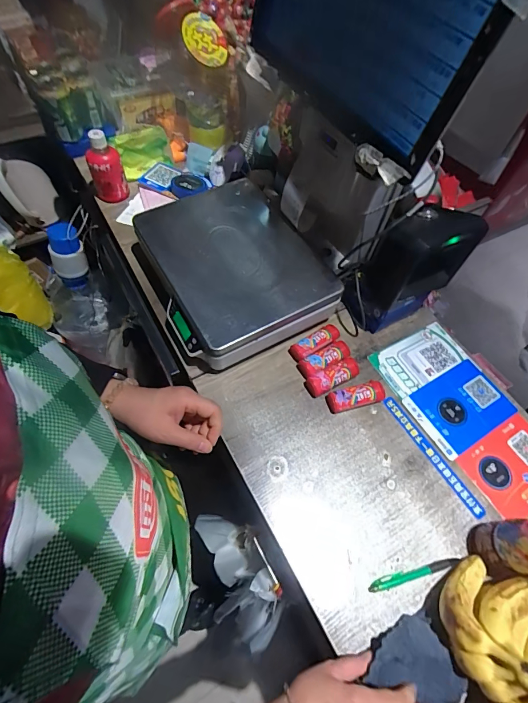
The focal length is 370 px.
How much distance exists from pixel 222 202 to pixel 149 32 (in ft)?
2.04

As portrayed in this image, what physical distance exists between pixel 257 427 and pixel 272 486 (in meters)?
0.09

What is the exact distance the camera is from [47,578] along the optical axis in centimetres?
19.1

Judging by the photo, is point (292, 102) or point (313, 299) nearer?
point (313, 299)

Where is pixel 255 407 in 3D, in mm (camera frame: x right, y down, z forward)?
(-15, 94, 611)

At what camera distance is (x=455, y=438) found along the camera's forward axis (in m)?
0.61

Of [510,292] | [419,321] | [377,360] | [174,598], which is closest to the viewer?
[174,598]

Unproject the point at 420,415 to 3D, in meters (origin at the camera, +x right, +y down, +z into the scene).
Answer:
(0.266, 0.109, 0.622)

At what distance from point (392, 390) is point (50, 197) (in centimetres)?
125.9

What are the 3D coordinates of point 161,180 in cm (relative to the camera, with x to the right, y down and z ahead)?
(-24.1, -40.3, 86.0)

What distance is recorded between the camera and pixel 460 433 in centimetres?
61.3

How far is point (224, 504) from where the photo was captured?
3.431 feet

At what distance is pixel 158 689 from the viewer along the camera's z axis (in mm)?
1050

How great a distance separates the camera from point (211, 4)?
85.2 cm

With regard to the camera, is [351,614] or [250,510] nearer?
[351,614]

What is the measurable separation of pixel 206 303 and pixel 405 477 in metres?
0.42

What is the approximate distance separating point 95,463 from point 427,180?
22.05 inches

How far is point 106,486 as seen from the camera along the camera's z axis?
0.830 feet

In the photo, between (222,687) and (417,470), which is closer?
(417,470)

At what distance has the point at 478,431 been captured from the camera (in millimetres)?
618

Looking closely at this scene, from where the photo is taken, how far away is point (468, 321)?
2056 mm

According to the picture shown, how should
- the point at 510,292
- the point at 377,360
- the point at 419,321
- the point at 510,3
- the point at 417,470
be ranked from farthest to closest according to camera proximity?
1. the point at 510,292
2. the point at 419,321
3. the point at 377,360
4. the point at 417,470
5. the point at 510,3

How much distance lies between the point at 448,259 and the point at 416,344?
0.576 feet
